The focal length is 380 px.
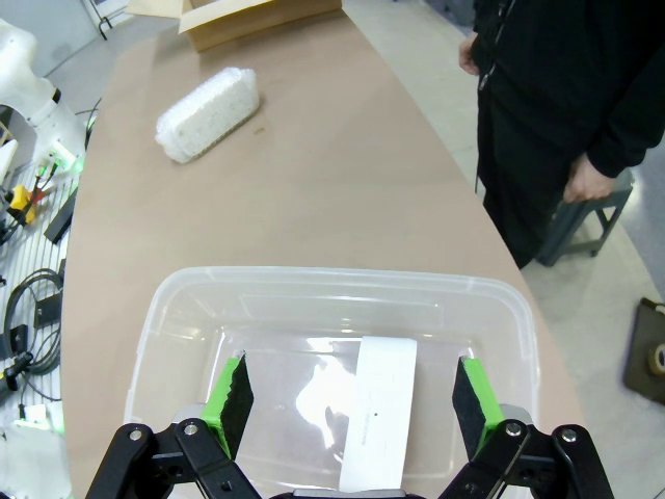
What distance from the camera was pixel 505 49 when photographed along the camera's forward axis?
1.621ft

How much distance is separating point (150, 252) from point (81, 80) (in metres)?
3.574

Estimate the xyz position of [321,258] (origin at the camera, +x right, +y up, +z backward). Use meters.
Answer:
(-0.013, 0.000, -0.432)

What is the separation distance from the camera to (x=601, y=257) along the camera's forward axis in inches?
49.93

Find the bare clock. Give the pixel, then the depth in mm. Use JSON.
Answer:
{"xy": [379, 411], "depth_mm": 278}

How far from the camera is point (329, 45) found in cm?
65.1

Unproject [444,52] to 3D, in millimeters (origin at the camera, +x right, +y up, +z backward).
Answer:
(681, 1258, -2012)

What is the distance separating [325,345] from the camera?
0.385 meters

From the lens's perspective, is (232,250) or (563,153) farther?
(563,153)

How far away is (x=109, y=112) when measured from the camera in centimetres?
67.5

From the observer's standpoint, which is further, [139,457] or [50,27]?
[50,27]

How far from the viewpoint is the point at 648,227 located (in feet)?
4.210

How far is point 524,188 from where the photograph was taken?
0.675 meters

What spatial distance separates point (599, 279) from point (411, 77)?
1424 mm

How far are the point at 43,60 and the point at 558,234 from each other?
4.954 metres

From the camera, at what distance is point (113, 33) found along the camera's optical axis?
3219 mm

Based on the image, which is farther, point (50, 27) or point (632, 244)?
point (50, 27)

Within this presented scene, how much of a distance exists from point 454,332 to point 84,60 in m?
4.425
